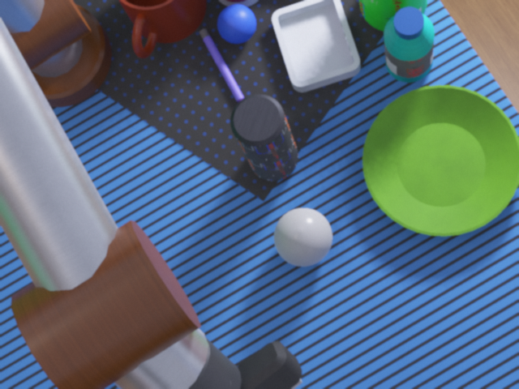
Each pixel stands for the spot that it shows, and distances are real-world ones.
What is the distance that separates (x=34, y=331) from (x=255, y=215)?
464 millimetres

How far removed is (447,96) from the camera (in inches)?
43.05

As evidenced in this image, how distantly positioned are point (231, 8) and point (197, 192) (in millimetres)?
204

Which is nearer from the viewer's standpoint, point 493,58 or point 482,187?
point 482,187

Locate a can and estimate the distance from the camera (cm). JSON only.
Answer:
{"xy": [264, 137], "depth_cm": 98.8}

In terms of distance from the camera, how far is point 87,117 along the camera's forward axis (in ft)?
3.83

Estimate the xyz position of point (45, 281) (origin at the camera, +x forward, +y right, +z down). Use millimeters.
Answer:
(684, -141, 58)

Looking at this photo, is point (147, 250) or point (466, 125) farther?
point (466, 125)

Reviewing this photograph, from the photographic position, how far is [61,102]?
45.45 inches

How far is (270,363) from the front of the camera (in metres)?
0.76

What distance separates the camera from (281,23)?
1.16 metres

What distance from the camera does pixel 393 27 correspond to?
41.17 inches

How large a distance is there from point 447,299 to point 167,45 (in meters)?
0.42

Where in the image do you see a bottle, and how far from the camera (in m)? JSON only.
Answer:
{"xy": [409, 45], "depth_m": 1.044}

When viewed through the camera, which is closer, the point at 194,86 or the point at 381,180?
the point at 381,180

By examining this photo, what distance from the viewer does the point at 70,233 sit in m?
0.68

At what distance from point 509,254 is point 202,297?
0.32 m

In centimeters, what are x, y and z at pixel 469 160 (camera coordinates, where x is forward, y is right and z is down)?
(108.8, 22.1, -3.6)

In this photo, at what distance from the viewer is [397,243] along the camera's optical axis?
1081 mm
